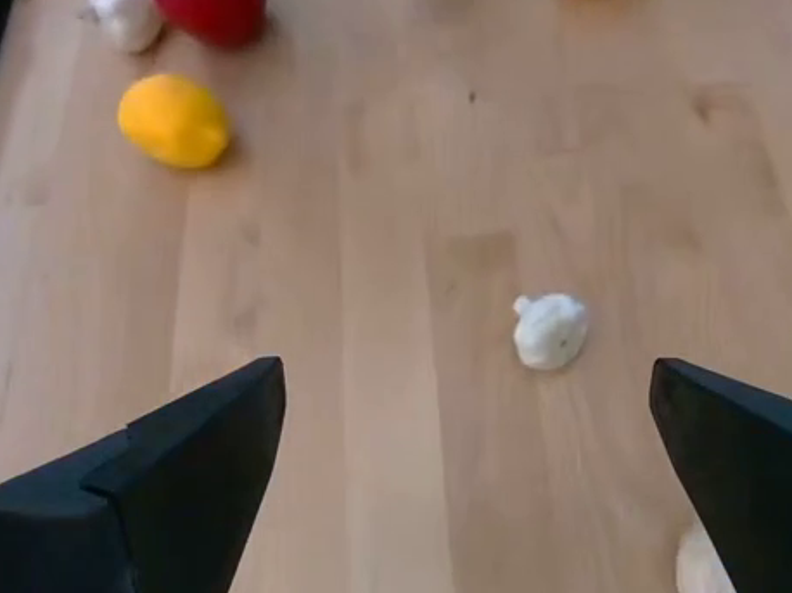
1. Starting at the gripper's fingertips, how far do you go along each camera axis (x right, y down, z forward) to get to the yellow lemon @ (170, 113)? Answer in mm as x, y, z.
-148, -118, 195
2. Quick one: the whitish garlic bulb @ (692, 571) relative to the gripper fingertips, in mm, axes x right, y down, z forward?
90, 84, 96
